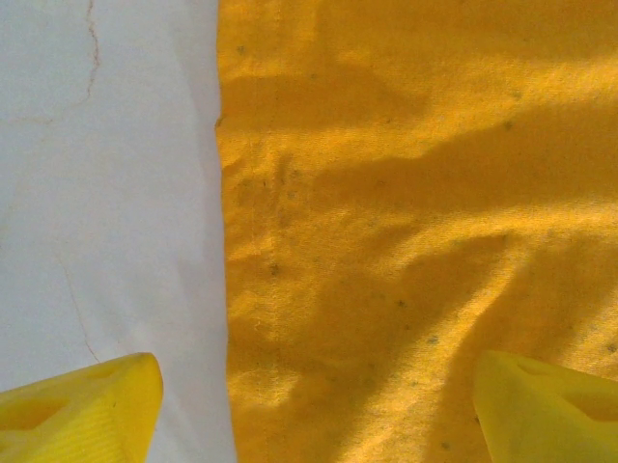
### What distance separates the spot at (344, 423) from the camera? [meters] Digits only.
0.14

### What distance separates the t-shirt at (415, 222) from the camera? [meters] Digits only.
0.12

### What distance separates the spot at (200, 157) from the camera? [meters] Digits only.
0.14

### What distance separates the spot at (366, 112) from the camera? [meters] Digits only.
0.12

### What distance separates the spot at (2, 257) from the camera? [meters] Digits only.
0.17

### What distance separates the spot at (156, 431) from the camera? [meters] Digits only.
0.17

